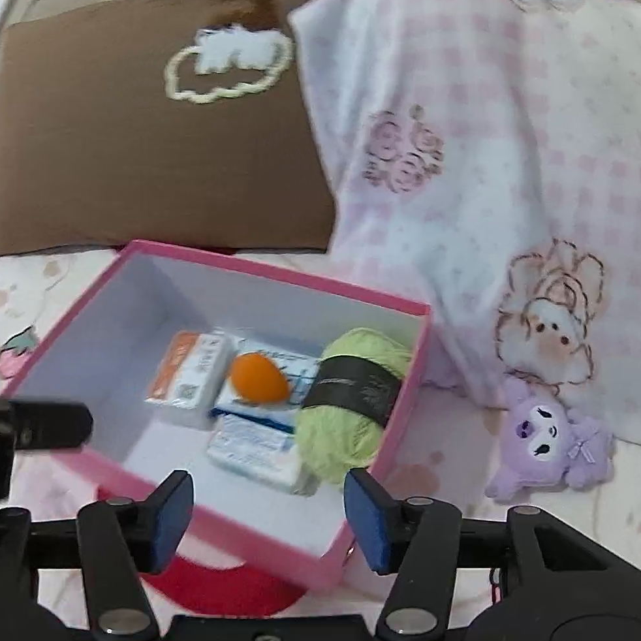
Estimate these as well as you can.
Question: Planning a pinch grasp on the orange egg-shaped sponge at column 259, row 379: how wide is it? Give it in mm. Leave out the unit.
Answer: 49

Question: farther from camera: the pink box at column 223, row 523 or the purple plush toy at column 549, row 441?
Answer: purple plush toy

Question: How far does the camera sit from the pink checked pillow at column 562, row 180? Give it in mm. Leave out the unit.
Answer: 309

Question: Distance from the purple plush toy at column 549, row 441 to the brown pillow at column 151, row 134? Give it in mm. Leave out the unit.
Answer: 510

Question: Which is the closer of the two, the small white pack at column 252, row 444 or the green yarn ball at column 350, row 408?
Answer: green yarn ball

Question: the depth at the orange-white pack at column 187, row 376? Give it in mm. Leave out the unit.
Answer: 435

